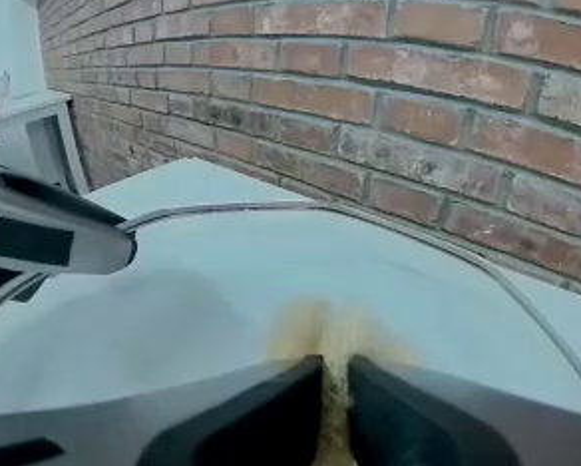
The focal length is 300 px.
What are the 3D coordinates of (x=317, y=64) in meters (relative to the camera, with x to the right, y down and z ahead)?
(0.034, -0.244, 0.397)

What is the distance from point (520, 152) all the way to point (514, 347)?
22.6 centimetres

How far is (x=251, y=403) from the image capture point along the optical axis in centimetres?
7.6

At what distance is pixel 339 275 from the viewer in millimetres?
256

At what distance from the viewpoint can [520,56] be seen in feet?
0.76

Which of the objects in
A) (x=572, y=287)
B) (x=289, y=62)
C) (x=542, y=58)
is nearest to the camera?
(x=542, y=58)

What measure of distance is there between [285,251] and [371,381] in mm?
200

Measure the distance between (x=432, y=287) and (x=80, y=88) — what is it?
5.000ft

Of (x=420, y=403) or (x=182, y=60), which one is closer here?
(x=420, y=403)

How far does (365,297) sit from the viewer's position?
0.23 meters

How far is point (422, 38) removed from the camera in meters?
0.29

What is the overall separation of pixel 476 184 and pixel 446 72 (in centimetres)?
14.2

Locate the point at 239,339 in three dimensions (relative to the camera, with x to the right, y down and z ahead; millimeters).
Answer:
(-36, 74, 208)

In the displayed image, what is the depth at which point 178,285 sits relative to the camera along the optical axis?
25.2 centimetres

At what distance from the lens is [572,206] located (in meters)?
0.26

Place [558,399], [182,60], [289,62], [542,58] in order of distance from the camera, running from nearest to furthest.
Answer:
1. [558,399]
2. [542,58]
3. [289,62]
4. [182,60]

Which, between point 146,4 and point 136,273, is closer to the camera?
point 136,273

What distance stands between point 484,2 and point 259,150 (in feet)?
1.40

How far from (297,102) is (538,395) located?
18.26 inches

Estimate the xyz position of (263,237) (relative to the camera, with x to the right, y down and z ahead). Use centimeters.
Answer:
(-2.7, 0.5, 30.5)

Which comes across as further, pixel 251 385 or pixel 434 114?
pixel 434 114

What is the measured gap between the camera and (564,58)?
201mm

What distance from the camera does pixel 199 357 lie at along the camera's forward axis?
0.645 feet
